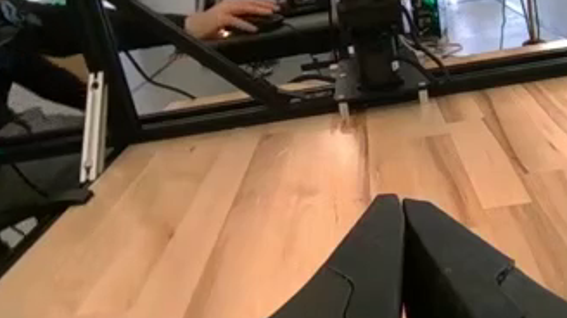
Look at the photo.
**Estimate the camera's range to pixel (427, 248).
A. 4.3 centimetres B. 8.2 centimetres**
B.

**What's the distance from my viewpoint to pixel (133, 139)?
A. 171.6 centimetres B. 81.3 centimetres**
B.

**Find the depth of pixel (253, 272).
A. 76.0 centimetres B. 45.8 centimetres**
B.

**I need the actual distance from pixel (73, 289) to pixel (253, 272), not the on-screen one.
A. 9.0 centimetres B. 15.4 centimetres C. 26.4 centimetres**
B.

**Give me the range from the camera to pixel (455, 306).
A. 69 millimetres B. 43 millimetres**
A.

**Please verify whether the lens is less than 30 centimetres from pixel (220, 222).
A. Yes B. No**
B.

